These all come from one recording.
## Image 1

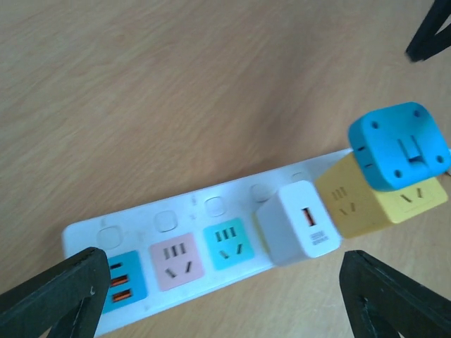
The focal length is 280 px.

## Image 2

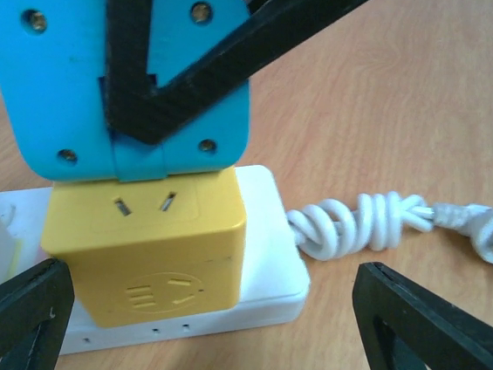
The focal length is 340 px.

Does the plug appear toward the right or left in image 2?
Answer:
Left.
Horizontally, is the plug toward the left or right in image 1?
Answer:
Right.
